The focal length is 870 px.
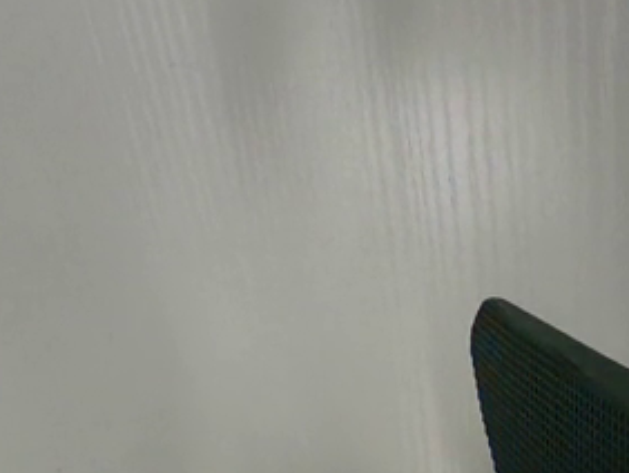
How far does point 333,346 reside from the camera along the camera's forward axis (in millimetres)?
277

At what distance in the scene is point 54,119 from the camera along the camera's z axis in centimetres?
26.4

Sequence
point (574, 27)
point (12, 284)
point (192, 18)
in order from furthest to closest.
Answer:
point (12, 284)
point (192, 18)
point (574, 27)

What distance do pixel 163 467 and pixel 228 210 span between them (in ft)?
0.36

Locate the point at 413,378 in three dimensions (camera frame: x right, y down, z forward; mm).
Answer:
(30, 43, 275)

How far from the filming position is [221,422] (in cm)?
30.1

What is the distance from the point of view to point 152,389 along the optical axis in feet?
0.99

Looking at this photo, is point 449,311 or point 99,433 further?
point 99,433

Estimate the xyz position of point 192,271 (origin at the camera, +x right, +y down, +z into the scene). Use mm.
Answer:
(-39, 11, 276)

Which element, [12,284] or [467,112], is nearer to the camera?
[467,112]

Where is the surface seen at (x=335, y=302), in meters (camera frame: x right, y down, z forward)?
(0.006, 0.020, 0.269)

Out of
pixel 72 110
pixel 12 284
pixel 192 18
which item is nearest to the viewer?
pixel 192 18

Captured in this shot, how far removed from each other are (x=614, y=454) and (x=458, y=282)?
157 millimetres

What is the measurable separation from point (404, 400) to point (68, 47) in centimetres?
15.0

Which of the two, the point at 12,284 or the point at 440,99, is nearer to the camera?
the point at 440,99

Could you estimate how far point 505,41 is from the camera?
22.4 cm

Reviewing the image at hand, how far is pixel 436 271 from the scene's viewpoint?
257 millimetres

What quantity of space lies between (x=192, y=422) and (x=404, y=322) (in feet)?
0.29

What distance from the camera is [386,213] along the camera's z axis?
0.25 meters

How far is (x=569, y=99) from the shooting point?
227 millimetres

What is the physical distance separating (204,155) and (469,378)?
0.343 feet

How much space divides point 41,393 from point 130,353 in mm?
45

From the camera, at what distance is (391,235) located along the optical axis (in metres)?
0.26
